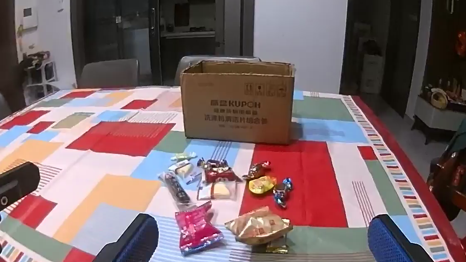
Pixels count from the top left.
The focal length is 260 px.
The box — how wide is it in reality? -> Around 23.4 cm
